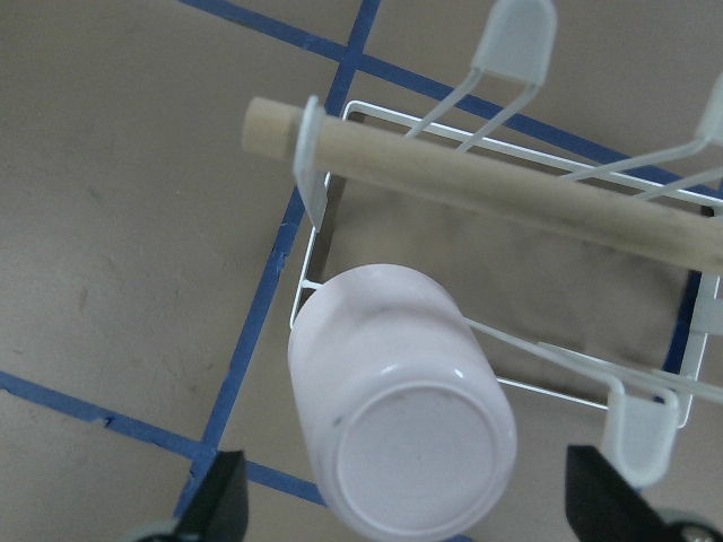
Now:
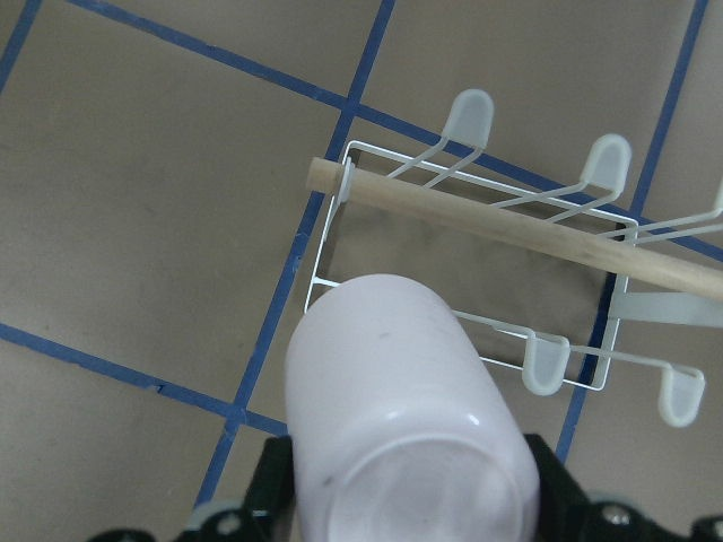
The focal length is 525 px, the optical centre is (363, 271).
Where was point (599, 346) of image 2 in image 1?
[677, 369]
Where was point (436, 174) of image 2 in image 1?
[458, 142]
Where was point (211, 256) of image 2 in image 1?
[172, 253]
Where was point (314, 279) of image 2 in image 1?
[303, 282]
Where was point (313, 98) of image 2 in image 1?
[302, 48]
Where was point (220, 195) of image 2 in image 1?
[183, 175]
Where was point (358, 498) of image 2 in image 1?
moved
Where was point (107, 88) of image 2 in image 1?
[41, 40]
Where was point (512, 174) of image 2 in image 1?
[563, 143]
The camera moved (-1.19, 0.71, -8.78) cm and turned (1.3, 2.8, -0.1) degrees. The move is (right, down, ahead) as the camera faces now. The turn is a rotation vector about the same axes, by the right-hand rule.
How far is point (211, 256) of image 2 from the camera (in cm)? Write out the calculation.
In image 1: (172, 253)
Lens distortion: small
Corrected for the turn = (172, 253) rotated by (-1.3, -2.8, 0.1) degrees = (143, 264)
Disparity in x = 143 - 211 = -68 px
Pixels from centre = 143 - 363 = -220 px
Depth = (focal length * move right - pixels from centre * move ahead) / disparity = (525 * (-1.19) - (-220) * (-8.78)) / (-68) = (-624.75 - 1931.6) / (-68) = -2556.35 / (-68) = 37.6 cm
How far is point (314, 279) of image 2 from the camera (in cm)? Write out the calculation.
In image 1: (303, 282)
Lens distortion: small
Corrected for the turn = (303, 282) rotated by (-1.3, -2.8, 0.1) degrees = (277, 294)
Disparity in x = 277 - 314 = -37 px
Pixels from centre = 277 - 363 = -86 px
Depth = (focal length * move right - pixels from centre * move ahead) / disparity = (525 * (-1.19) - (-86) * (-8.78)) / (-37) = (-624.75 - 755.08) / (-37) = -1379.83 / (-37) = 37.3 cm
